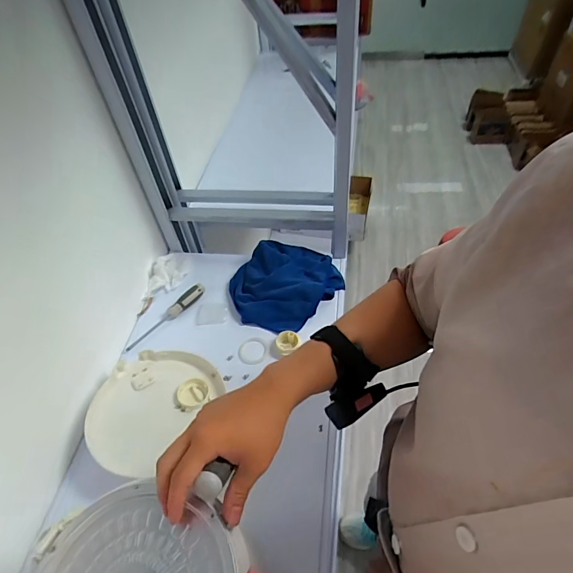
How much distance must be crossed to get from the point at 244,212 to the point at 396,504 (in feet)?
2.08

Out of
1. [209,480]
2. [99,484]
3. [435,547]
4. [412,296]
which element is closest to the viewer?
[435,547]

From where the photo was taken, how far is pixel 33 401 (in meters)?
0.68

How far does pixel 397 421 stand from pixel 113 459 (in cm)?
42.7

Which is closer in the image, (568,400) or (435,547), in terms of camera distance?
(568,400)

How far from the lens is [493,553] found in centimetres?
24.5

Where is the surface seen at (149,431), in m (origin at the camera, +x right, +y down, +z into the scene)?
(-0.207, 0.219, 0.589)

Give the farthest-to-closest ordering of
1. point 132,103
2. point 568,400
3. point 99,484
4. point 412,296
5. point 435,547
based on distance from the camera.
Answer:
1. point 132,103
2. point 99,484
3. point 412,296
4. point 435,547
5. point 568,400

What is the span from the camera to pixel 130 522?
379 millimetres

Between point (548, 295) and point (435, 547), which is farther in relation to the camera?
point (435, 547)

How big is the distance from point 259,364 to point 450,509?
448 millimetres

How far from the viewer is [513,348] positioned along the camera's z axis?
0.25 metres

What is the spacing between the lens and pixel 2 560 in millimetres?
583

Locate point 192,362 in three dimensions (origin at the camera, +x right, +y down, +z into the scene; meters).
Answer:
(-0.164, 0.133, 0.679)

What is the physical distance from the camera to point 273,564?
0.68 m

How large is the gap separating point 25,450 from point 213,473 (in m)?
0.50

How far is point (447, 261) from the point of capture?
39.4cm

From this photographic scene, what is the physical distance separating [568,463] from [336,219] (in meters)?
0.68

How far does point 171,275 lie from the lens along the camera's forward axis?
33.49 inches

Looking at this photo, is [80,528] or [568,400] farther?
[80,528]

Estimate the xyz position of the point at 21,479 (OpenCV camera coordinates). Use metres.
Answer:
(-0.436, 0.319, 0.643)

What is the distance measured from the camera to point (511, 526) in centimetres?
23.0

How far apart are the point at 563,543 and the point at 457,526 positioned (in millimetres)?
83
